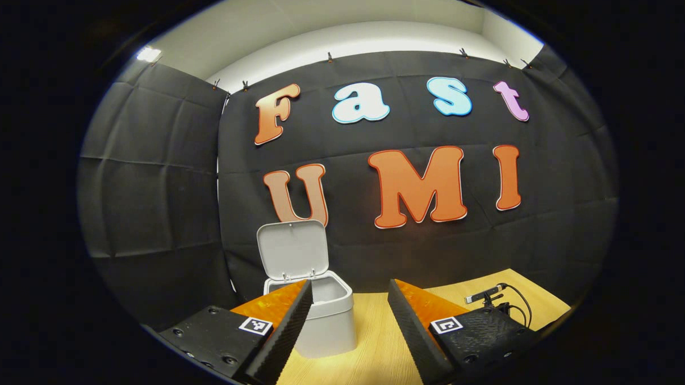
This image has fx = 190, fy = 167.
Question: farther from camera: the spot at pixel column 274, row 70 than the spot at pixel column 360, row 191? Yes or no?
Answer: yes

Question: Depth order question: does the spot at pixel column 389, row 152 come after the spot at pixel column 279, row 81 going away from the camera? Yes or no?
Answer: no

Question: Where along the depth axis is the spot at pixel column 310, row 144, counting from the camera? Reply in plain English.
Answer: The scene depth at the spot at pixel column 310, row 144 is 79.8 centimeters.

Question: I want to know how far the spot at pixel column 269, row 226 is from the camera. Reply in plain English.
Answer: The depth of the spot at pixel column 269, row 226 is 53.0 centimeters.

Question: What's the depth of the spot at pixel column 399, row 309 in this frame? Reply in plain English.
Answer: The distance from the camera to the spot at pixel column 399, row 309 comes out to 9.9 centimeters.

